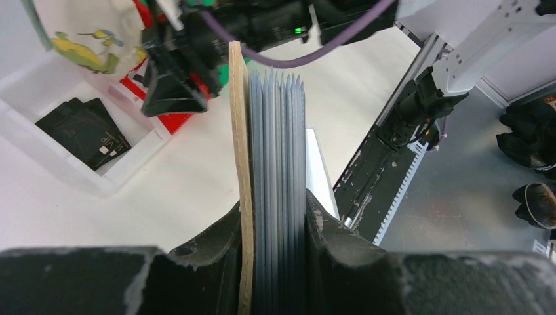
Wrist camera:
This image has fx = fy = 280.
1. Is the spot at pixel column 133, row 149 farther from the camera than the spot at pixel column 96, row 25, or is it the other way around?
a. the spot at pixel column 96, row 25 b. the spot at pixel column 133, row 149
b
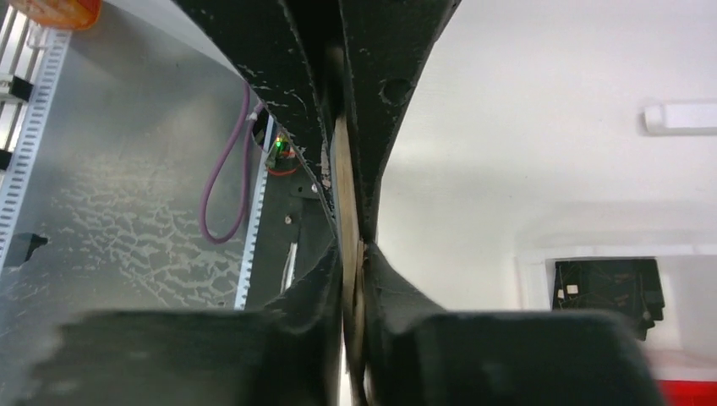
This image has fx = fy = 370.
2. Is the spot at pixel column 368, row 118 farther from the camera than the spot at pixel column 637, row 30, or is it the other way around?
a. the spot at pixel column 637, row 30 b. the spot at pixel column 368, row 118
a
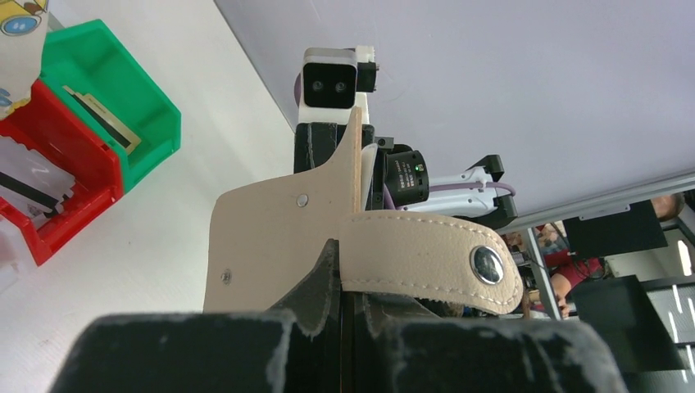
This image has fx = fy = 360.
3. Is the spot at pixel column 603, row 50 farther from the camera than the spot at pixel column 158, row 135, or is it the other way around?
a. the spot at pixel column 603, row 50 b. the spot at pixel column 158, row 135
a
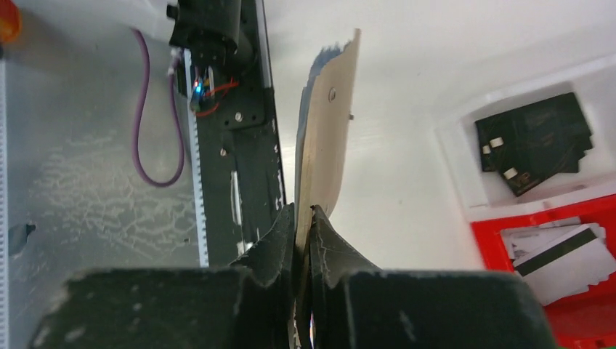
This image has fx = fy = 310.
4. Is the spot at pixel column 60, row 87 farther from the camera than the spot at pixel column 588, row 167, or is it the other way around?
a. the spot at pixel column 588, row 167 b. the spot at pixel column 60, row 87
b
